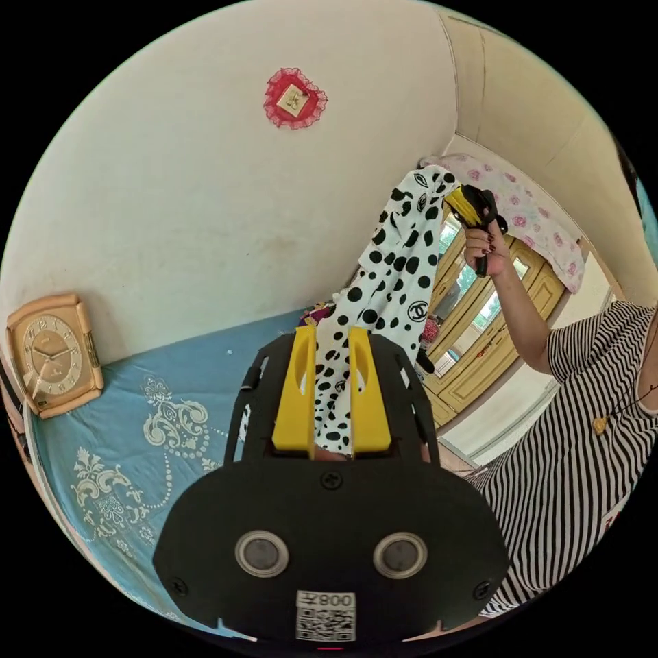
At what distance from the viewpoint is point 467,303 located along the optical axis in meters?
1.310

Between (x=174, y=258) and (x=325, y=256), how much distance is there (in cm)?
84.8

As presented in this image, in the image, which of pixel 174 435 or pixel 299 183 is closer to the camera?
pixel 174 435

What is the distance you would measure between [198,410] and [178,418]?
6.9 cm

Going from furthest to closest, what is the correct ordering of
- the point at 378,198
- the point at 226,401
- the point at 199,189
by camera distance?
the point at 378,198 → the point at 226,401 → the point at 199,189

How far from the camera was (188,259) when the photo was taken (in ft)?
1.524

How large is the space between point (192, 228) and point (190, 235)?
22 mm

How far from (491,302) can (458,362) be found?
579 mm

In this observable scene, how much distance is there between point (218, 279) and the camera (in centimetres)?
61.3

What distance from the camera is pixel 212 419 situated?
48.6cm

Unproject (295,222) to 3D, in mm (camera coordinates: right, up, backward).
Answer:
(-161, 482, -735)

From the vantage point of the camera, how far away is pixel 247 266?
69.3 cm

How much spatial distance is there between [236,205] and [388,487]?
698mm

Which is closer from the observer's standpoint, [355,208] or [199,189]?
[199,189]

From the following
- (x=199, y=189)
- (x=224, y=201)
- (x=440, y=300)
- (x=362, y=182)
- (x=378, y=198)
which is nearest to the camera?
(x=199, y=189)

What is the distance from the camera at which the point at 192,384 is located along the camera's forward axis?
20.71 inches

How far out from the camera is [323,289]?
1.406 metres

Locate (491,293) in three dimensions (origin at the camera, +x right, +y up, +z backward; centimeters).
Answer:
(127.2, 32.6, -120.3)

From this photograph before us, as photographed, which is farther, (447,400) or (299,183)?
(447,400)

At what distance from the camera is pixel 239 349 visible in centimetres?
75.4

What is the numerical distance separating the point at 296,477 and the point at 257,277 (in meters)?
0.853

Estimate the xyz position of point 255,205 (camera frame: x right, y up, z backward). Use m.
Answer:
(-0.262, 0.433, -0.530)

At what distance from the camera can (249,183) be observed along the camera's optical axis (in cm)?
45.3
